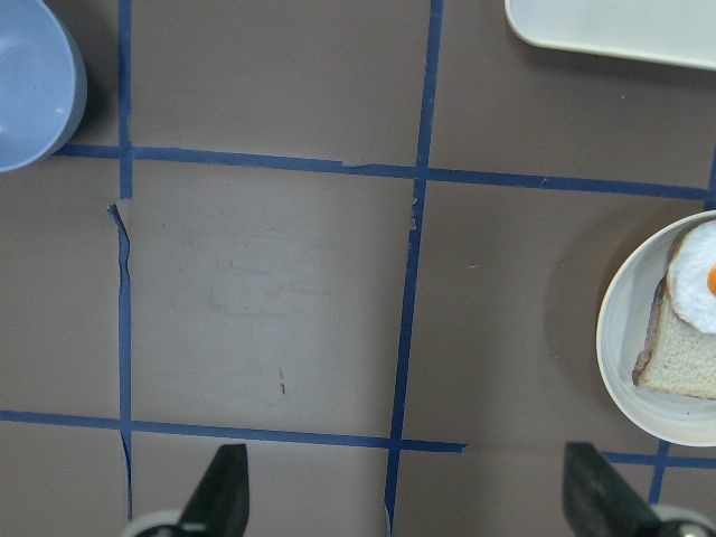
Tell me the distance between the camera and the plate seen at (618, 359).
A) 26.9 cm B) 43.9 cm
B) 43.9 cm
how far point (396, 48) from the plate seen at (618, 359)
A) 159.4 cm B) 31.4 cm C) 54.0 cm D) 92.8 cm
B) 31.4 cm
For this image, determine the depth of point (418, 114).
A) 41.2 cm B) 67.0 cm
A) 41.2 cm
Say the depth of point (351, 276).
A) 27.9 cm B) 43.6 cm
B) 43.6 cm
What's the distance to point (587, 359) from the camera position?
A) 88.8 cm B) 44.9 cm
B) 44.9 cm
